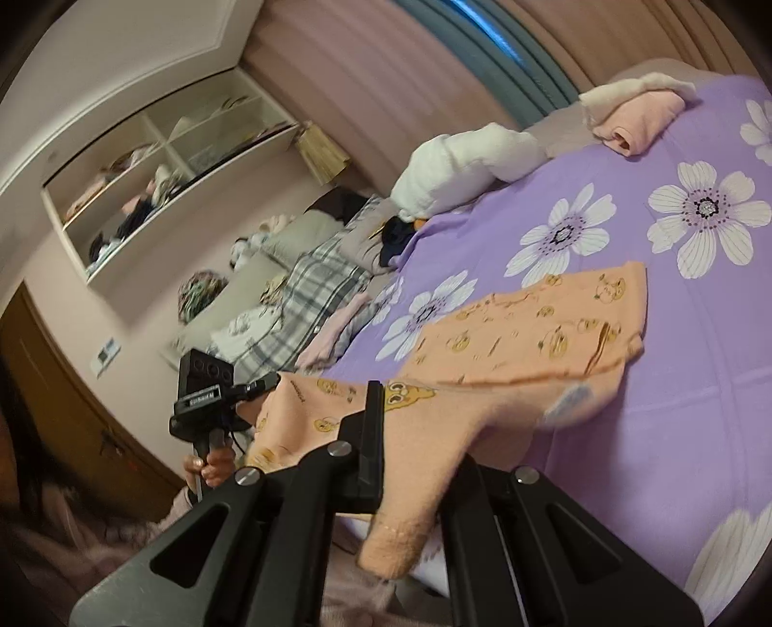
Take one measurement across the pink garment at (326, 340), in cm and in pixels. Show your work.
Actual size ≈ 28.4 cm
Edges: (305, 367), (364, 292)
Size in the image = √((364 - 305)² + (367 - 292)²) = 95 px
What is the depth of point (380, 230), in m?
1.082
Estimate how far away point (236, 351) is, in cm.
101.6
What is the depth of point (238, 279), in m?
1.333
